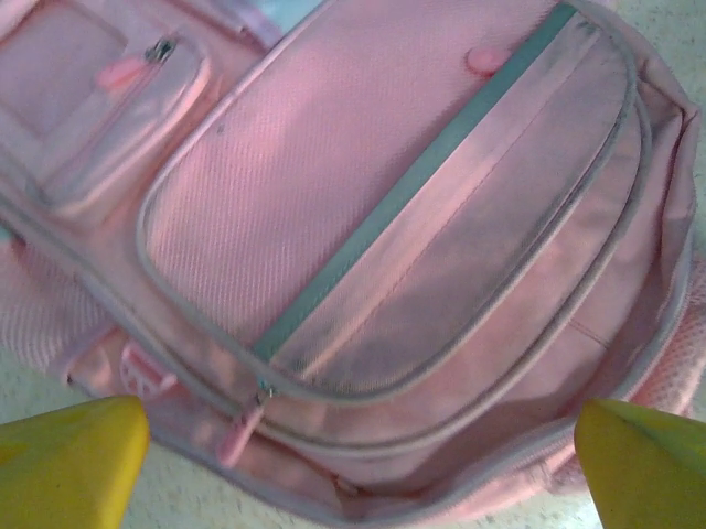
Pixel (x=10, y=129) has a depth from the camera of 21.4 cm.
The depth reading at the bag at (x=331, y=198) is 18.4 cm.
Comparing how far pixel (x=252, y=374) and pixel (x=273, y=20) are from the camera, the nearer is pixel (x=252, y=374).
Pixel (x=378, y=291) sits 17.4 cm from the camera.
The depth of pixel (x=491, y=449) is 18.0 cm.
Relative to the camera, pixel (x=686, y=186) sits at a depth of 19.8 cm.
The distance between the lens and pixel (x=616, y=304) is 19.2 cm.
